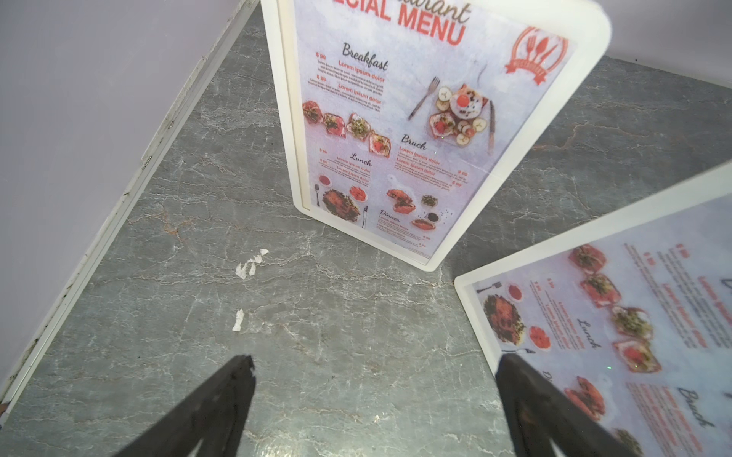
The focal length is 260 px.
Which vertical rule-of-thirds line is the white DIM SUM INN menu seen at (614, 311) farther from: left or right?

left

After flipping this image so top swaps with bottom, is the white DIM SUM INN menu on the right or left?

right

